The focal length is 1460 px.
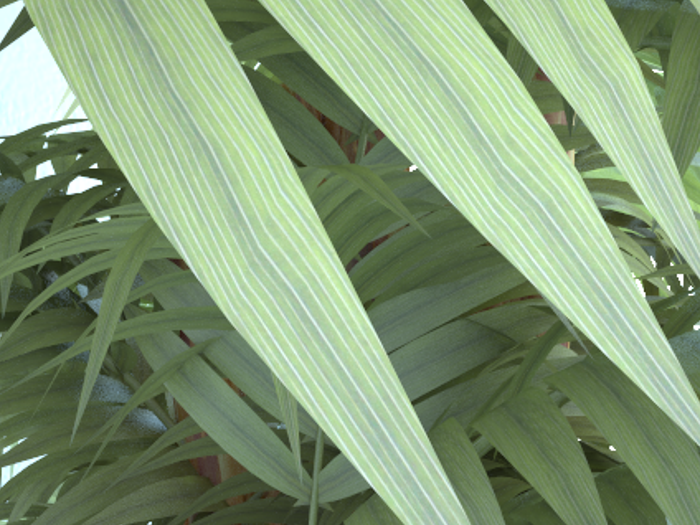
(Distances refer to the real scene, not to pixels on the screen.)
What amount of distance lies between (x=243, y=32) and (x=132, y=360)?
137 millimetres

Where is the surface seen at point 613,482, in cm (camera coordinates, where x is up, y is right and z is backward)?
(-5, 6, -35)

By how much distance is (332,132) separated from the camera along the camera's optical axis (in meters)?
0.52

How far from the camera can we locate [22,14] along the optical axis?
51cm

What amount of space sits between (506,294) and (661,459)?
0.20 m

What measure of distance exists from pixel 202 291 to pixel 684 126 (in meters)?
0.21

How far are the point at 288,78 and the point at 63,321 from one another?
0.11m

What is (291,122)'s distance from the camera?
0.46 m

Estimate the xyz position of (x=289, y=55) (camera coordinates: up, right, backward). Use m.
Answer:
(0.07, -0.02, -0.47)

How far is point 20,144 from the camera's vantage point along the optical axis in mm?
536

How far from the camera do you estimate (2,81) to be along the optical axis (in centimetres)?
164

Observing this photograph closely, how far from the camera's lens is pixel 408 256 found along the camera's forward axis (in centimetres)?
42

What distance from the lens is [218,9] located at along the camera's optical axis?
43 centimetres

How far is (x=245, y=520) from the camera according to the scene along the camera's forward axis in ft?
1.78

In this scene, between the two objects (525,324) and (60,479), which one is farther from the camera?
(60,479)

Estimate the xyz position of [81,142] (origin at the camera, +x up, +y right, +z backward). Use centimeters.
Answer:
(4, -10, -53)

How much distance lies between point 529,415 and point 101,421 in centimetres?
25

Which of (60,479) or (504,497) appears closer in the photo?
(504,497)

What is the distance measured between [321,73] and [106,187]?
0.08 meters

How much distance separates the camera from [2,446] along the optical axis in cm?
71
